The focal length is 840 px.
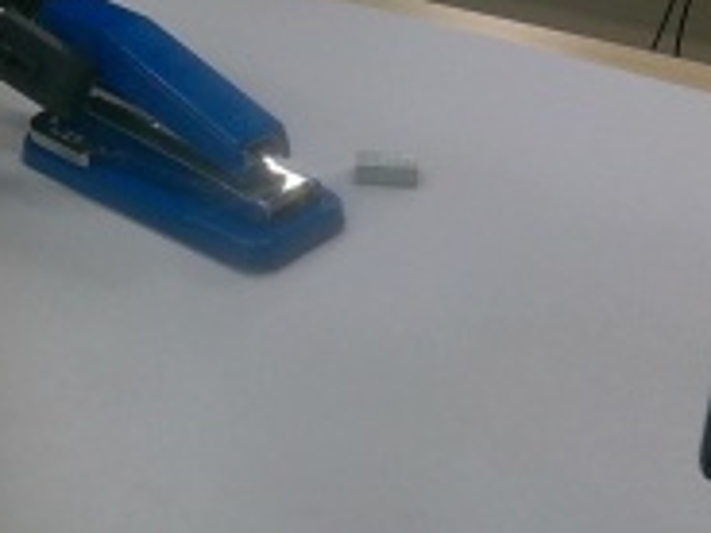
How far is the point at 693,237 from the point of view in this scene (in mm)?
305

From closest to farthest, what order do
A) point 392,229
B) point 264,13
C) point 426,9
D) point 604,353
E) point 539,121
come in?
point 604,353
point 392,229
point 539,121
point 264,13
point 426,9

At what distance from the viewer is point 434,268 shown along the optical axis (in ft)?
0.91

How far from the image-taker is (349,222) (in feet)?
0.98

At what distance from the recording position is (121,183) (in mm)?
291

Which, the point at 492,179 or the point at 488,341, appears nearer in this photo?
the point at 488,341

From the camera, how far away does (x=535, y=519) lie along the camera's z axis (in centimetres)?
19.6

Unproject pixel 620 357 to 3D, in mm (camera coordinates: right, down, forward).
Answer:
(73, 25, 247)

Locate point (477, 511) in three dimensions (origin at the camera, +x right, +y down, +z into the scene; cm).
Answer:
(2.7, 5.6, 19.6)

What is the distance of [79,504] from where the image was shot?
186 millimetres

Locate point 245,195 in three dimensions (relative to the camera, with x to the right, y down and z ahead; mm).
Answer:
(-36, -23, 272)

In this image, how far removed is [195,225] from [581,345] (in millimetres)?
124

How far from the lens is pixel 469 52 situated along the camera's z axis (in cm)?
45.2

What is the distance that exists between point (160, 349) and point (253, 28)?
0.28 meters

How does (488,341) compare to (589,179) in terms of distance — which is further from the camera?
(589,179)

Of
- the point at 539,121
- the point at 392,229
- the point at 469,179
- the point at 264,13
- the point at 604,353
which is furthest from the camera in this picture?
the point at 264,13

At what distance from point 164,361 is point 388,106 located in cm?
19.9

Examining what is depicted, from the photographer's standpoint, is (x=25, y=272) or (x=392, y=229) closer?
(x=25, y=272)

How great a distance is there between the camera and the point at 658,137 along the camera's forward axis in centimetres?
37.3

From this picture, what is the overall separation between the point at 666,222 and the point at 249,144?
15.0 centimetres

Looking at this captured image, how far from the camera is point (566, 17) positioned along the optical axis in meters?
1.53

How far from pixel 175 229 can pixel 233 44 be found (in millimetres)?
202
